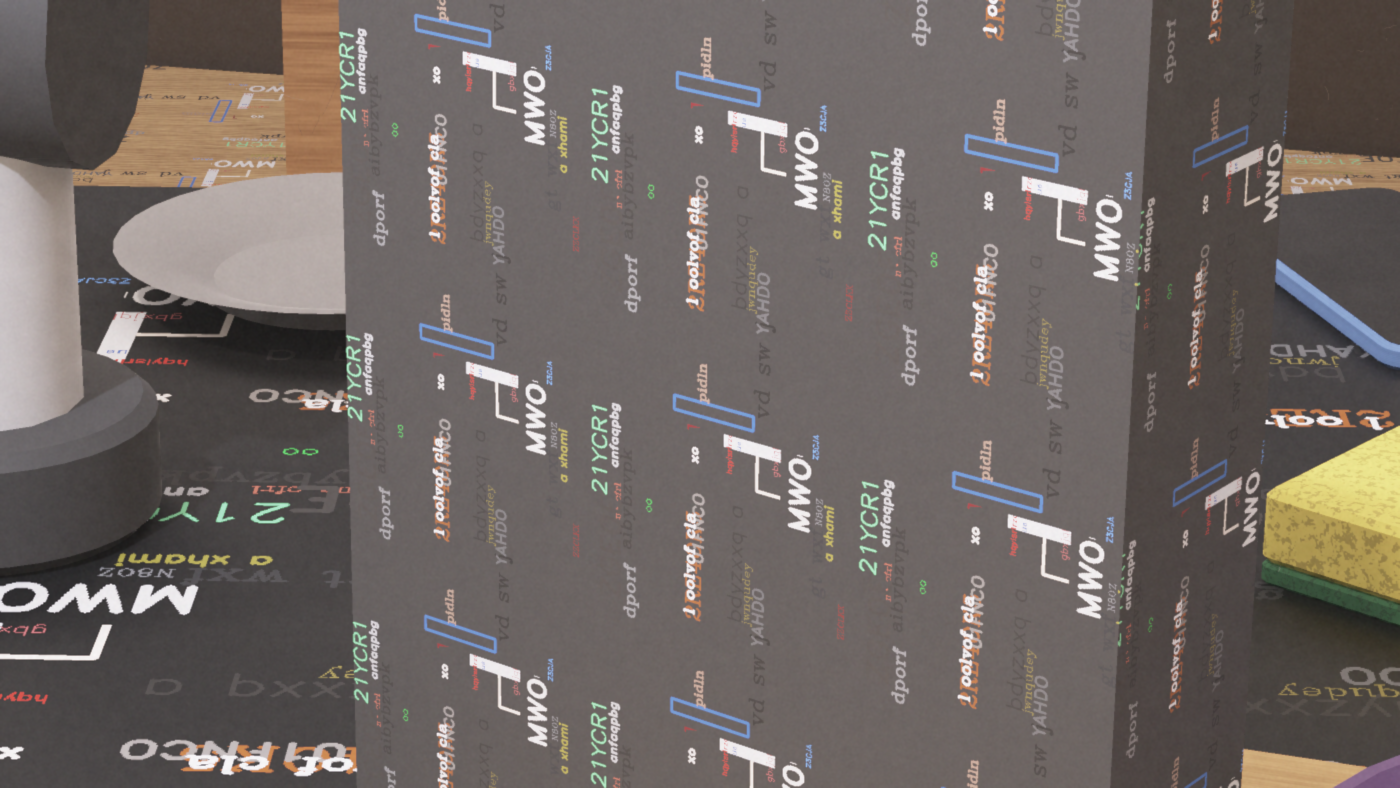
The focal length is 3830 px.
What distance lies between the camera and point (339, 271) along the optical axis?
4.110 feet

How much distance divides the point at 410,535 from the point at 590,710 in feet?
0.182

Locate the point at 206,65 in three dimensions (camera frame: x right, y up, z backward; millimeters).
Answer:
(-579, 386, -4501)

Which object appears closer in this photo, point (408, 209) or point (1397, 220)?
point (408, 209)

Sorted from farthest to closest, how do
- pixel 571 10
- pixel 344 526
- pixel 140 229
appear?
pixel 140 229
pixel 344 526
pixel 571 10

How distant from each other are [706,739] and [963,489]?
91 millimetres

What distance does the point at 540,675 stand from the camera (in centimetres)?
80.0

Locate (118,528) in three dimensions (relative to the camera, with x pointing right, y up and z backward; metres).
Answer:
(-0.158, -0.037, -1.041)

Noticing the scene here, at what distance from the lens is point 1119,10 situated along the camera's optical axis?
2.194 ft

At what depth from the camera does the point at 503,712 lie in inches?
31.90

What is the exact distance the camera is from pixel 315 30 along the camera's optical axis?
3.233 meters

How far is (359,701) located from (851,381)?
0.165 meters

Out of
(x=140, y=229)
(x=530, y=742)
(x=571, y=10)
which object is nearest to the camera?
(x=571, y=10)

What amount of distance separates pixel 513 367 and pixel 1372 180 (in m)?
3.458

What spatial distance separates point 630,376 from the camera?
30.00 inches

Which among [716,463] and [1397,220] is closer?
[716,463]

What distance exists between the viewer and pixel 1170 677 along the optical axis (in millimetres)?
728

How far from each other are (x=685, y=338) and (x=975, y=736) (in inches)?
3.78

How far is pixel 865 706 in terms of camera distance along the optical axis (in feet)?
2.457

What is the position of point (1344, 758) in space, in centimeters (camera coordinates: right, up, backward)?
(15.7, -8.9, -93.2)

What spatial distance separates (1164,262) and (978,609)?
0.262 ft

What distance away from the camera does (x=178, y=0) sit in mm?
4480

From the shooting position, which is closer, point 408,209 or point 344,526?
point 408,209
